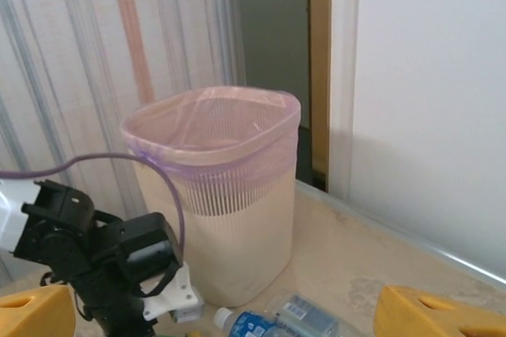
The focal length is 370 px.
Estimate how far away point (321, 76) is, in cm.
85.4
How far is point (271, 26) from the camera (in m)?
2.560
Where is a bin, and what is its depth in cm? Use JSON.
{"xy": [213, 189], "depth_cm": 48.6}
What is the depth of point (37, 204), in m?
0.355
